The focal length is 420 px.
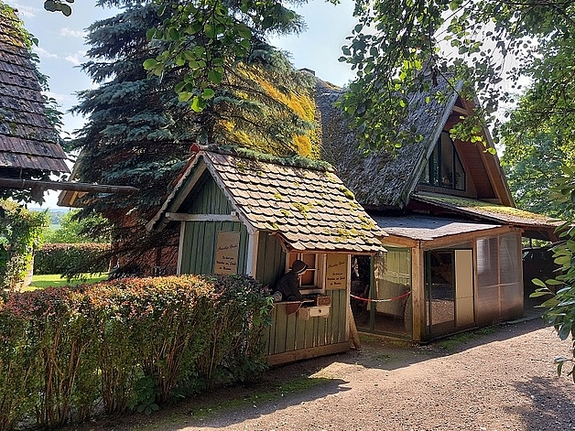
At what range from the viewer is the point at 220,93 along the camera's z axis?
9.29 metres

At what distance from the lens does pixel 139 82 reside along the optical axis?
30.1 feet

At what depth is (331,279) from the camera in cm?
759

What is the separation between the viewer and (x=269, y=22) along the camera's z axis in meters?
3.48

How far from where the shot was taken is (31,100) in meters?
6.17

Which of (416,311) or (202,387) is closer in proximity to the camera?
(202,387)

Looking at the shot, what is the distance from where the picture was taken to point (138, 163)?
9.26 meters

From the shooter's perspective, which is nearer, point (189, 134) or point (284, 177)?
point (284, 177)

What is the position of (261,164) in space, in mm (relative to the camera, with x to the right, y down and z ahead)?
(-467, -923, 7649)

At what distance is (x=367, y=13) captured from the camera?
5.43m

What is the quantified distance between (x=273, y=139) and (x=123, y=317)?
21.4 feet

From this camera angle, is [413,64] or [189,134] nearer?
[413,64]

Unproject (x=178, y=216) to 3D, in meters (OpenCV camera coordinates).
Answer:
(-1.97, 0.02, 7.72)

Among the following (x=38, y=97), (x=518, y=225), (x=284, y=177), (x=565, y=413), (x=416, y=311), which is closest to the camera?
(x=565, y=413)

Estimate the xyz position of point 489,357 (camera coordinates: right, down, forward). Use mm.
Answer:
(3801, 2671, 7875)

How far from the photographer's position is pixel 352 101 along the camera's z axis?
15.5 feet

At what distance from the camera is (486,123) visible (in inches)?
290

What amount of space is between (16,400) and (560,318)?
4405mm

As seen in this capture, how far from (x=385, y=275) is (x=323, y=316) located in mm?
3162

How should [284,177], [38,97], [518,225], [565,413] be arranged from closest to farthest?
1. [565,413]
2. [38,97]
3. [284,177]
4. [518,225]

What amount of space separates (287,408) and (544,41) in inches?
294

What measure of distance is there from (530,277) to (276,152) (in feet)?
40.6

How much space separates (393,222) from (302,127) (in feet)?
11.0
